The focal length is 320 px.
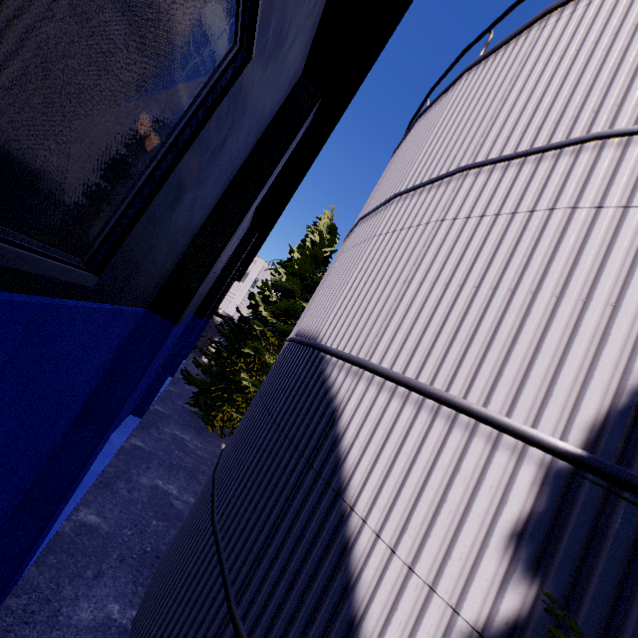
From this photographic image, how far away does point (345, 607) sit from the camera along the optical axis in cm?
274

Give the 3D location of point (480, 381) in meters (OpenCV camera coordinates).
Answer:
(1.46, 0.56, 2.88)

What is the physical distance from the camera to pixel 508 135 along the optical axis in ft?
13.8

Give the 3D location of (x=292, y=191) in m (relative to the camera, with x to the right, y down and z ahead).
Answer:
(-0.83, -4.00, 10.04)

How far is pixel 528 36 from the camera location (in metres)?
5.00

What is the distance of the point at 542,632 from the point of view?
1993 mm

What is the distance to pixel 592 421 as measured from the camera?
230 centimetres

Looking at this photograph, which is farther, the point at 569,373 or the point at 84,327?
the point at 84,327

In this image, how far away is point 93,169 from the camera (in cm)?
204

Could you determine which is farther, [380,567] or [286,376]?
[286,376]

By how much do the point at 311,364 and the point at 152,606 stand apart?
4.86m

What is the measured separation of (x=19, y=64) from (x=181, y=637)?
575 centimetres

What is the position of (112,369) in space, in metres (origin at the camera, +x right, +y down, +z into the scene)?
(-3.20, 0.78, 4.93)

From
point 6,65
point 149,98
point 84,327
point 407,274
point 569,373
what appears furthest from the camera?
point 407,274

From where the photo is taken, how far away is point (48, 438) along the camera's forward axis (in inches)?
161

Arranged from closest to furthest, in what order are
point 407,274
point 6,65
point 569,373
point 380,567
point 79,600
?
point 6,65
point 569,373
point 380,567
point 407,274
point 79,600

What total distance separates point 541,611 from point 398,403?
1.75m

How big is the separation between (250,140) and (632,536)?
19.7 feet

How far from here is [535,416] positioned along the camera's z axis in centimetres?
251

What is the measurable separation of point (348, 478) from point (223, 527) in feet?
8.11

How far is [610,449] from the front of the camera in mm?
2182

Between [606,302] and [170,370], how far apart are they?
49.2 feet

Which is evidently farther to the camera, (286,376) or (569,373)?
(286,376)
